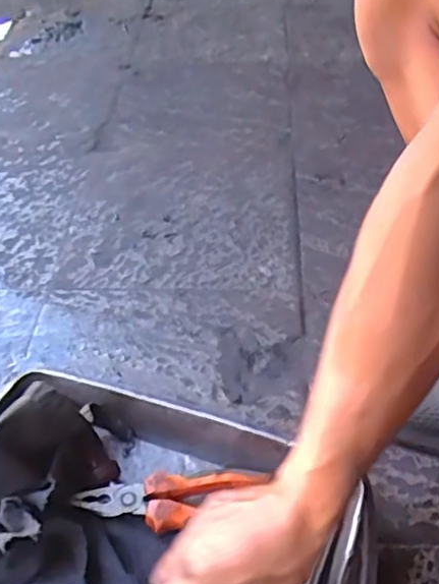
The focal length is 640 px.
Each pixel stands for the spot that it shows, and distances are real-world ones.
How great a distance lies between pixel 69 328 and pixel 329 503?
0.39 metres

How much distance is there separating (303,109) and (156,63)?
30.3cm

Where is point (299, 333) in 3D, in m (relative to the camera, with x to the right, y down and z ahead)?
(0.086, 0.044, 0.678)

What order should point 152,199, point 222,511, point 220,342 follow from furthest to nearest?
1. point 152,199
2. point 220,342
3. point 222,511

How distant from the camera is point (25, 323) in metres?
0.71

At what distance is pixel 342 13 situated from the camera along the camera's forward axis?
4.085 ft

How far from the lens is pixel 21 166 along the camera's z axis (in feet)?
3.02

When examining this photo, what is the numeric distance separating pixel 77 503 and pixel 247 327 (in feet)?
0.85

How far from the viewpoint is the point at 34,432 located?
1.631ft

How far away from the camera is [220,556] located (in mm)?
404

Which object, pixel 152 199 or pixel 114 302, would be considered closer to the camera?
pixel 114 302

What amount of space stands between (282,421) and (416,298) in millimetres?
269

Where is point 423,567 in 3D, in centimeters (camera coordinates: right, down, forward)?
(16.2, 21.9, 50.3)

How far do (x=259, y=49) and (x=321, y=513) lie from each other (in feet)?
3.18

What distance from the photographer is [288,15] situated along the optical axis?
128.2 cm

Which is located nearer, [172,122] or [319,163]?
[319,163]

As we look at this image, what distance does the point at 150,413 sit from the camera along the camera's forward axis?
572 mm

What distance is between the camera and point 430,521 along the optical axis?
52.9cm

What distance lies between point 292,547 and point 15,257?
0.53 metres

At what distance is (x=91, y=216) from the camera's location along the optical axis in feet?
2.75

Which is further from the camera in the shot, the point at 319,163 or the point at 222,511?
the point at 319,163

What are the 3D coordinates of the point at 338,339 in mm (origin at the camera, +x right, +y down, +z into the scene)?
(73, 29, 391)

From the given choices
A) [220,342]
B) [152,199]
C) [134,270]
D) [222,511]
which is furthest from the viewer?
[152,199]
